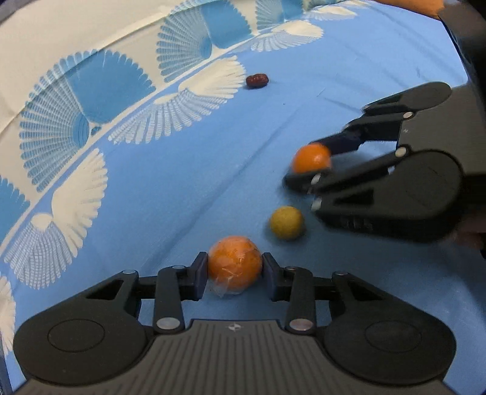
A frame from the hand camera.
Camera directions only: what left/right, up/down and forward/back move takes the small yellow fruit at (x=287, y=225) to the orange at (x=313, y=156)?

Right 24 mm, up 53 mm, forward 9 mm

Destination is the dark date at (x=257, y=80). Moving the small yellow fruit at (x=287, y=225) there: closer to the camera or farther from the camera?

Farther

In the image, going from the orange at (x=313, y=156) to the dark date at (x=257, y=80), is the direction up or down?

Up

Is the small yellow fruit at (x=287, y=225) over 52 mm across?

No

